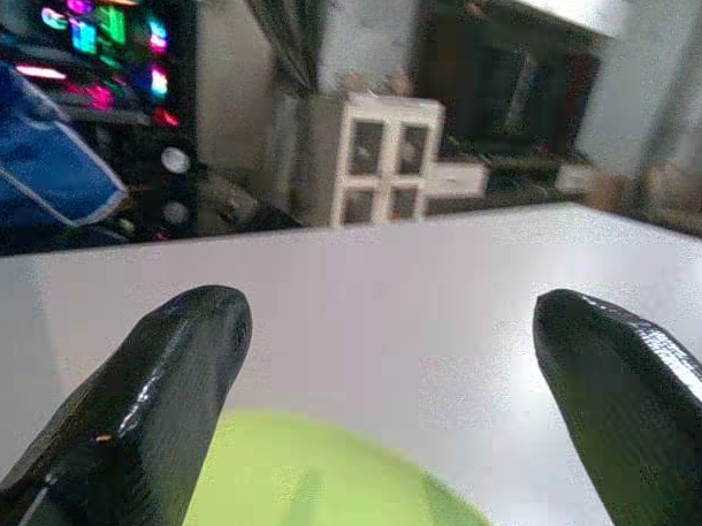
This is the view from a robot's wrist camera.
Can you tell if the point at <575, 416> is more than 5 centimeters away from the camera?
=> yep
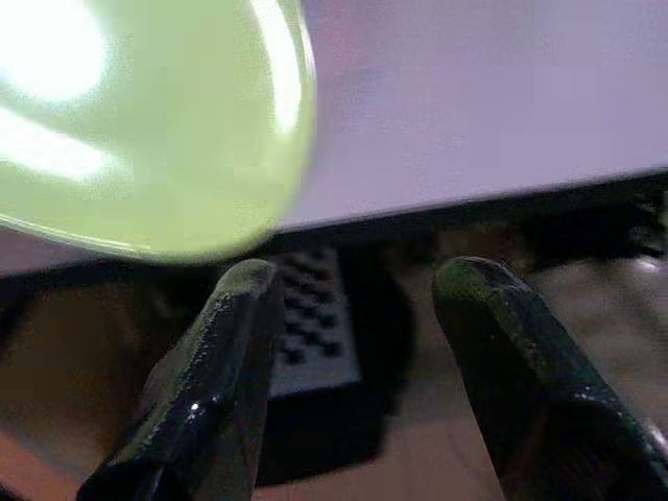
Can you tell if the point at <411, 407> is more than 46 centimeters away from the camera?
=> yep
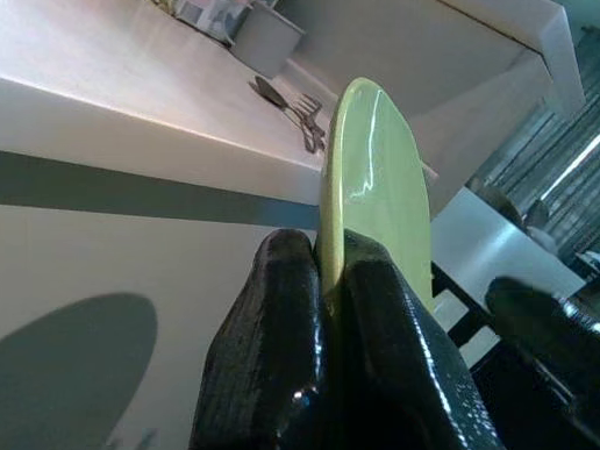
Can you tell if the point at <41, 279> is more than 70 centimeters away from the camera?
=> nope
